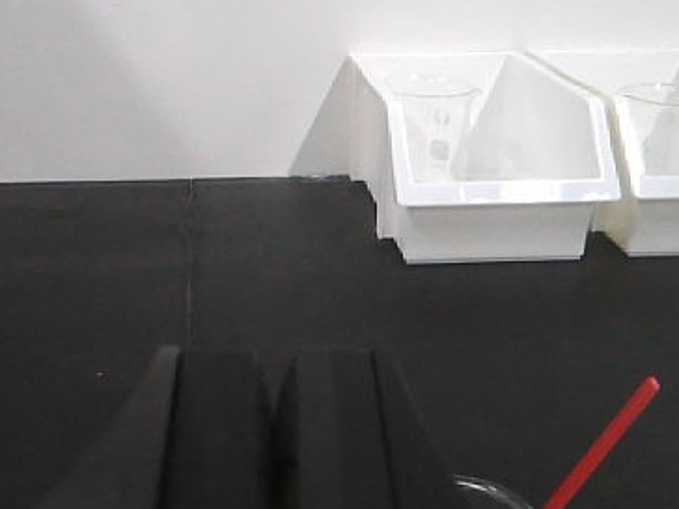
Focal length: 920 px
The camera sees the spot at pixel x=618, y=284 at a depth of 0.63 m.
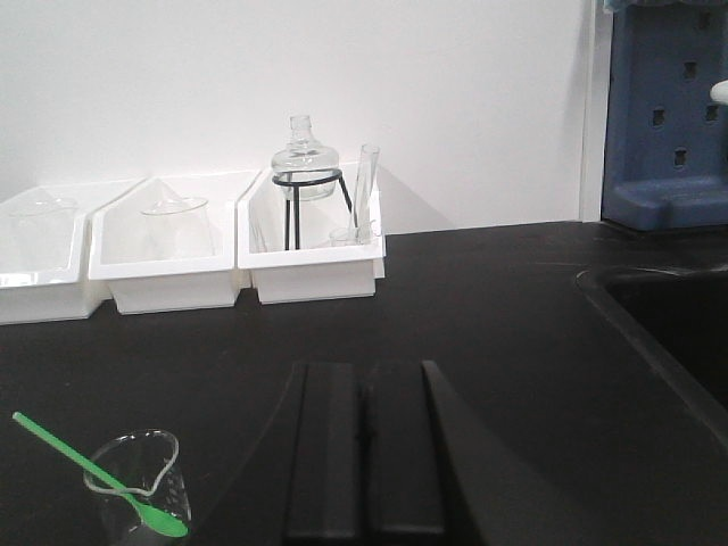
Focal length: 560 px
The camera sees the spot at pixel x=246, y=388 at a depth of 0.46 m.
